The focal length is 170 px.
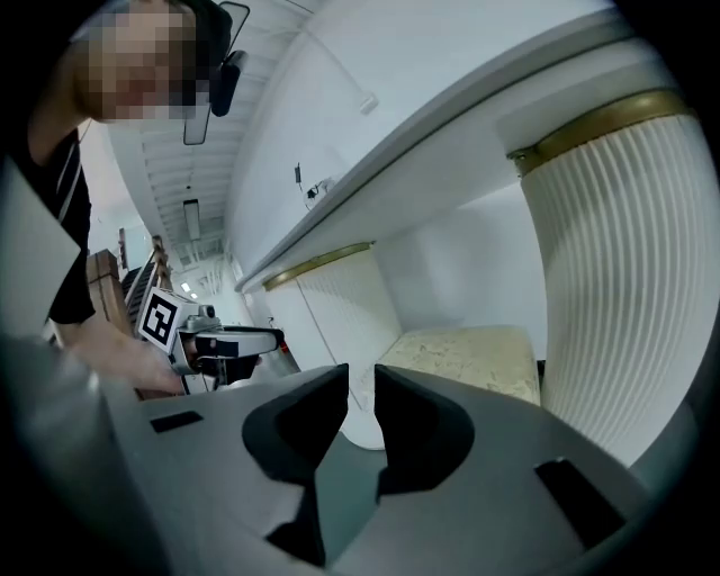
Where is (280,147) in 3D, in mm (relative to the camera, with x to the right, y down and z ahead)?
(-633, -1101, 1040)

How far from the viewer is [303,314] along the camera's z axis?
416mm

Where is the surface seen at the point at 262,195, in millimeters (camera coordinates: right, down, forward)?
(-998, -936, 1458)

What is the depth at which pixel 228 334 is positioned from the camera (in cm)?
16.5

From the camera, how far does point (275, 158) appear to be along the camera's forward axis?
1.129 m

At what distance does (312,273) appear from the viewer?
1.354 feet

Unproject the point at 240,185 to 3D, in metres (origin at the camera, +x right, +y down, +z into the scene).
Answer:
(-1.634, -1.385, 1.802)

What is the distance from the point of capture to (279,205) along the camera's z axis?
4.275 feet

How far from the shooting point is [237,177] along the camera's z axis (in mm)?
1794

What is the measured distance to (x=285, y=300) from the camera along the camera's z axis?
0.416 m

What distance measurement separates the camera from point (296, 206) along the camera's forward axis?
1.147 meters

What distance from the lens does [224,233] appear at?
3.089m

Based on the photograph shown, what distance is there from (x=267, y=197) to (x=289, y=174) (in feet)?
1.636
